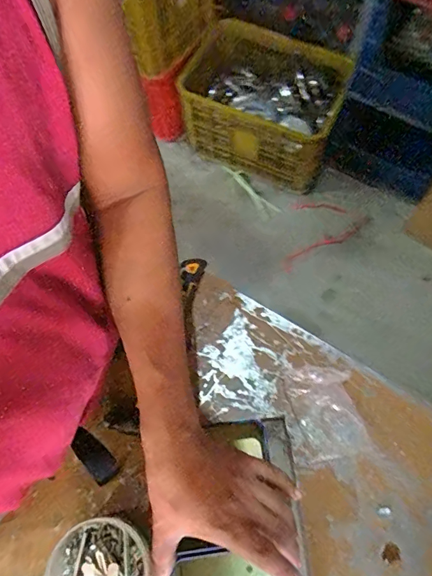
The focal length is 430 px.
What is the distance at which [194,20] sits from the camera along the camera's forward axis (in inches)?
55.22

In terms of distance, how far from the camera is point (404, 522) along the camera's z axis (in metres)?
0.57

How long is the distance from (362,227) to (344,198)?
12.7 cm

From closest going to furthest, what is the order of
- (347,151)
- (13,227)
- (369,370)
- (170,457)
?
1. (13,227)
2. (170,457)
3. (369,370)
4. (347,151)

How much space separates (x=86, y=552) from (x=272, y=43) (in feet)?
5.22

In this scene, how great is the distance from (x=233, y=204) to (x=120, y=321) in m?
1.36

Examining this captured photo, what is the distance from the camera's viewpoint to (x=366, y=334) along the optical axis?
1526 millimetres

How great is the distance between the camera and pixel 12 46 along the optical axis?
0.21 metres

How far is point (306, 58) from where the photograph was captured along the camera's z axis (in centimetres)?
152.6

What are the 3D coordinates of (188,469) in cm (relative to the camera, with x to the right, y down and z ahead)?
(-2.4, 16.2, 38.2)

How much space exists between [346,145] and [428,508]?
1.28m

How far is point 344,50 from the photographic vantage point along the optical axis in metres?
1.43

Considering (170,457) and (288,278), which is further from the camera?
(288,278)

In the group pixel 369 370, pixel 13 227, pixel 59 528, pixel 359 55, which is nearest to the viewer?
pixel 13 227

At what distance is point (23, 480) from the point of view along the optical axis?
1.276 ft

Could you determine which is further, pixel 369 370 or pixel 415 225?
pixel 415 225

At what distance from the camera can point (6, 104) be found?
0.22 m

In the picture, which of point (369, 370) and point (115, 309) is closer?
point (115, 309)

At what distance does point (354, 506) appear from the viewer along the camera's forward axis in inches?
22.99

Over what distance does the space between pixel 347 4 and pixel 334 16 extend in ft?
0.18

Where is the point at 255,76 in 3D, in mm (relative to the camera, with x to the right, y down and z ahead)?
(140, -759, 1538)

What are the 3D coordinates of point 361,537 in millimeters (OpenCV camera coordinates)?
(194, 333, 573)

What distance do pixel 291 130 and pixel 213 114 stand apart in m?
0.30
